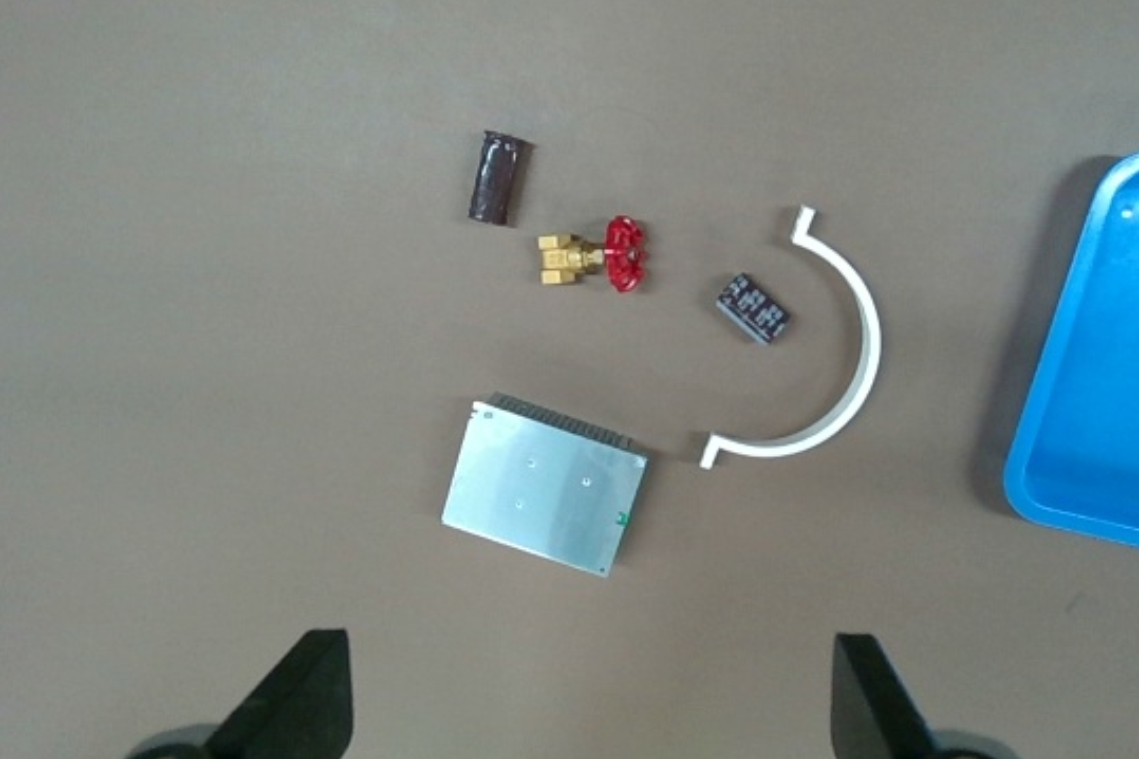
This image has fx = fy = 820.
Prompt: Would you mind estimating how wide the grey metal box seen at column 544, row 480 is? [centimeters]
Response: That'd be about 12.9 centimeters.

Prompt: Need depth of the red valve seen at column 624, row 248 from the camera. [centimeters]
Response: 55.0 centimeters or so.

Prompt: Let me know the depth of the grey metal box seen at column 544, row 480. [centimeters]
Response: Roughly 59.0 centimeters.

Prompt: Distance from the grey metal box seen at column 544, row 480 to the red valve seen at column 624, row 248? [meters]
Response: My estimate is 0.176 meters.

